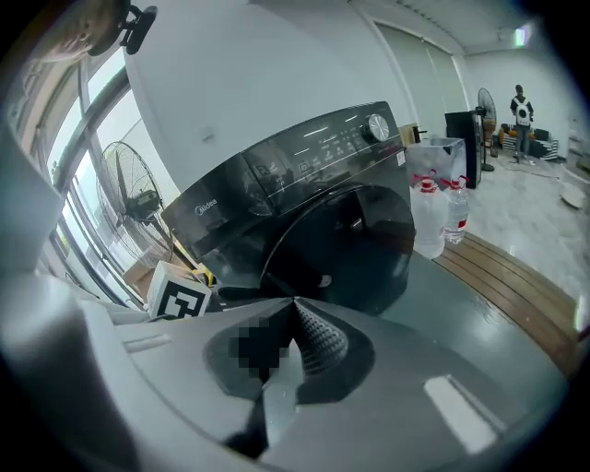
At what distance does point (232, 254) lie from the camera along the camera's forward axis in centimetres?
26.2

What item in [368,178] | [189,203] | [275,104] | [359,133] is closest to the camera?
[189,203]

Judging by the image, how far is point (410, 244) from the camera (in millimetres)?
378

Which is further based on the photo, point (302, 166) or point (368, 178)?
point (368, 178)

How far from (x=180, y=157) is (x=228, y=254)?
98.4 cm

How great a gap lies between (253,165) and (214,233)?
14.2cm

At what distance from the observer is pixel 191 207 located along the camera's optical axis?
0.695 ft

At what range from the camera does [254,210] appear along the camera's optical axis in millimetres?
238

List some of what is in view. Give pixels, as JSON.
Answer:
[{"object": "fan", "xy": [138, 207]}]

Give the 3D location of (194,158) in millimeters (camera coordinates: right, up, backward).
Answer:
(-694, 498, -762)

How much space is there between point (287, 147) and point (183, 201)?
207 mm

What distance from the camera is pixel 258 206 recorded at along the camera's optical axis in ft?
0.778

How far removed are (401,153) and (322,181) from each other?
0.259 m

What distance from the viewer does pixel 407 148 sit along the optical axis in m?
1.016

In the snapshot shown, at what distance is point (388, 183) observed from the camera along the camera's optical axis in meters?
0.306

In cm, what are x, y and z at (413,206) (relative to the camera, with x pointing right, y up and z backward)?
(71.8, 14.4, -69.0)

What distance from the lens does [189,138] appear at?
0.702 meters

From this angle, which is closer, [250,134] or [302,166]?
[302,166]
